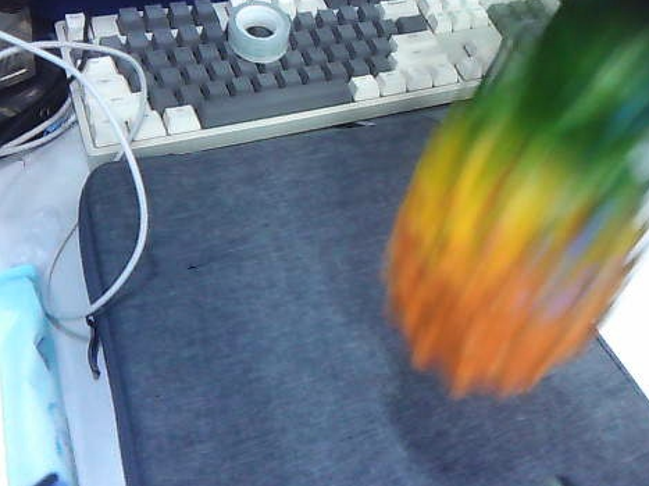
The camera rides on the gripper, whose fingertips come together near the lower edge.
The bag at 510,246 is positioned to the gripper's right.
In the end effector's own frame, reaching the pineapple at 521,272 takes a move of 6.3cm to the right, 4.2cm down and 12.4cm forward.
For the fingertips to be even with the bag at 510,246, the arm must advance 12.6cm.
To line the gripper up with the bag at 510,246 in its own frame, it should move 5.8cm to the right and 3.2cm down.
